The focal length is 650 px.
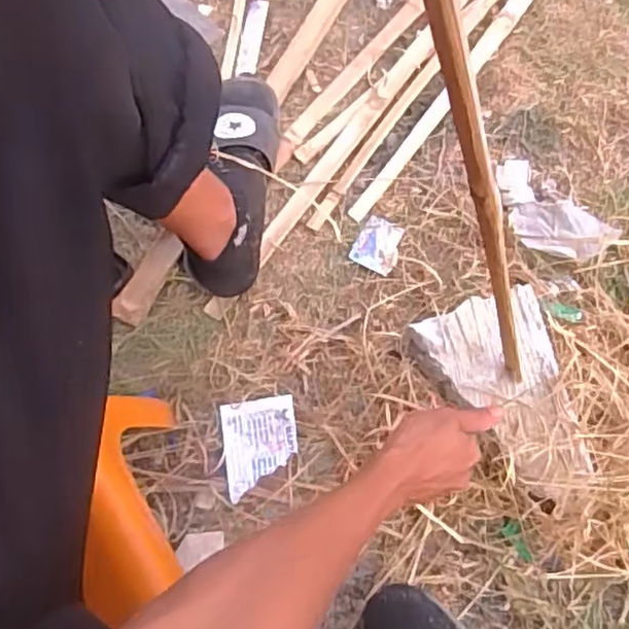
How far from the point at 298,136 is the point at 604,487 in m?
0.516

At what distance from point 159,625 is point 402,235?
0.498 meters

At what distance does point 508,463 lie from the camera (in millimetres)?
575

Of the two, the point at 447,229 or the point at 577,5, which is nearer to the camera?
the point at 447,229

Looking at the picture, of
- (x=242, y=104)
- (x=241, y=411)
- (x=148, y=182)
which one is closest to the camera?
(x=148, y=182)

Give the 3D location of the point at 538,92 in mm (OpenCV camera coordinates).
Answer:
(278, -274, 764)

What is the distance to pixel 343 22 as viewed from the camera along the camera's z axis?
831 mm

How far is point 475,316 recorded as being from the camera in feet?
2.095

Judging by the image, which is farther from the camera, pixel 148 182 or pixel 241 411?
pixel 241 411

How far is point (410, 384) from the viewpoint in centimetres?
65.4

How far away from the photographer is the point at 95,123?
12.86 inches

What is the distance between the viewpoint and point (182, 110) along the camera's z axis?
18.00 inches

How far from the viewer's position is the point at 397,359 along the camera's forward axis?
67.8cm

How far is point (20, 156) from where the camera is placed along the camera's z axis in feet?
1.038

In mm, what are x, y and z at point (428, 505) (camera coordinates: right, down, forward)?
(118, 190, 641)

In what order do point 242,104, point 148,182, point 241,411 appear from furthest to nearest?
point 242,104 > point 241,411 > point 148,182

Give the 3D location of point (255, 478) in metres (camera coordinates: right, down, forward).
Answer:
(-0.052, 0.160, 0.657)

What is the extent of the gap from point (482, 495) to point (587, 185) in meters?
0.382

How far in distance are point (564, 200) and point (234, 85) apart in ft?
1.315

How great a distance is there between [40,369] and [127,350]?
1.270ft

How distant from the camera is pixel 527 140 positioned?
756 millimetres
